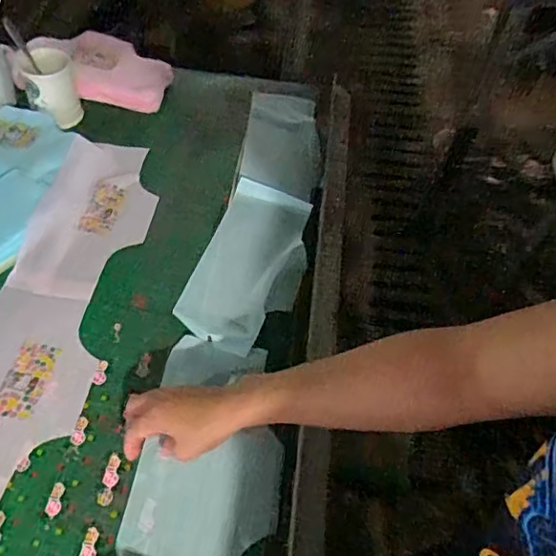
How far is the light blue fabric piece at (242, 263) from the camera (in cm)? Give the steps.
Edges: (291, 196), (215, 343)
Real size: about 24.2 cm
Apparent size = sqrt((291 - 215)^2 + (343 - 196)^2) = 165 px
Focal length: about 540 px
Depth = focal length * real size / apparent size = 540 * 24.2 / 165 = 79.2 cm
